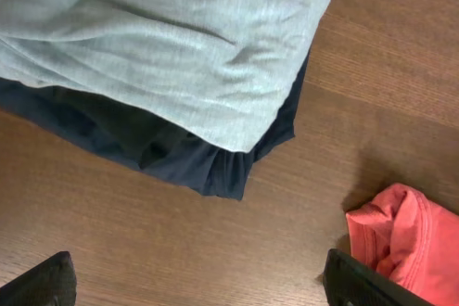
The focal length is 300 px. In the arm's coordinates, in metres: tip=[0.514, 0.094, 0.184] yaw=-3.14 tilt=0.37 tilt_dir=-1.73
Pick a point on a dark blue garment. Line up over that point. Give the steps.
Dark blue garment: pixel (202, 167)
Spot straight below the gripper: (188, 183)
Gap right in the picture: about 0.012 m
Gap up in the picture: about 0.014 m
Picture right, in the arm's axes = (cos(yaw), sin(yaw)) = (cos(-3.14), sin(-3.14)) = (-1.000, -0.002)
Picture up, in the arm's axes = (-sin(yaw), cos(yaw)) = (0.002, -1.000)
Move = gap right * picture right + gap up * picture up = 0.012 * (-1.000, -0.002) + 0.014 * (0.002, -1.000) = (-0.012, -0.014) m
Target = tip + move = (0.514, 0.094) + (-0.012, -0.014) = (0.502, 0.080) m
Distance to move = sqrt((-0.012)^2 + (-0.014)^2) = 0.018 m
Already lined up (within 0.02 m)? 0.018 < 0.02, so yes
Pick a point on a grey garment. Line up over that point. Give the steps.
Grey garment: pixel (194, 56)
Spot straight below the gripper: (188, 183)
Gap right in the picture: about 0.002 m
Gap up in the picture: about 0.089 m
Picture right, in the arm's axes = (cos(yaw), sin(yaw)) = (cos(-3.14), sin(-3.14)) = (-1.000, -0.002)
Picture up, in the arm's axes = (-sin(yaw), cos(yaw)) = (0.002, -1.000)
Move = gap right * picture right + gap up * picture up = 0.002 * (-1.000, -0.002) + 0.089 * (0.002, -1.000) = (-0.002, -0.089) m
Target = tip + move = (0.514, 0.094) + (-0.002, -0.089) = (0.512, 0.005) m
Distance to move = sqrt((-0.002)^2 + (-0.089)^2) = 0.089 m
Already lined up (within 0.02 m)? 0.089 >= 0.02, so no
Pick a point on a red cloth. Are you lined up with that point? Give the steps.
Red cloth: pixel (422, 247)
Spot straight below the gripper: (188, 183)
Gap right in the picture: about 0.203 m
Gap up in the picture: about -0.053 m
Picture right, in the arm's axes = (cos(yaw), sin(yaw)) = (cos(-3.14), sin(-3.14)) = (-1.000, -0.002)
Picture up, in the arm's axes = (-sin(yaw), cos(yaw)) = (0.002, -1.000)
Move = gap right * picture right + gap up * picture up = 0.203 * (-1.000, -0.002) + (-0.053) * (0.002, -1.000) = (-0.203, 0.053) m
Target = tip + move = (0.514, 0.094) + (-0.203, 0.053) = (0.311, 0.147) m
Distance to move = sqrt((-0.203)^2 + 0.053^2) = 0.210 m
Lined up (within 0.02 m)? 0.210 >= 0.02, so no
